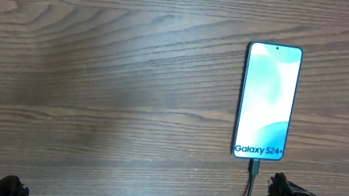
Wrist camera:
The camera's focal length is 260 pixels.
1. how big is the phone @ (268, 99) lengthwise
15 cm
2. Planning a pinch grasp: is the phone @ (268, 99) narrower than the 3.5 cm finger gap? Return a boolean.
false
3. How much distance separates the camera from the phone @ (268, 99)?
34 cm
